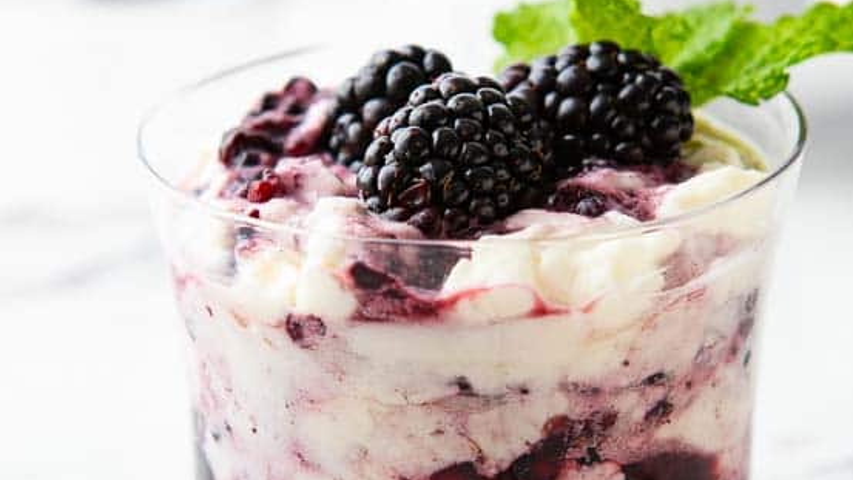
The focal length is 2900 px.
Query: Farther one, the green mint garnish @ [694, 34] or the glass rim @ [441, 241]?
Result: The green mint garnish, I'd say.
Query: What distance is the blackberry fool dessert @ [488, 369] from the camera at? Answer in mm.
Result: About 338mm.
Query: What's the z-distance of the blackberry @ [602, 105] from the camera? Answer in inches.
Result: Close to 14.2in.
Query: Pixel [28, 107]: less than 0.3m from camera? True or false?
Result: False.
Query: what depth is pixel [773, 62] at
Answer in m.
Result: Around 0.381m.
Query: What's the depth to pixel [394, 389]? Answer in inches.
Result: Pixel [394, 389] sits about 13.4in away.
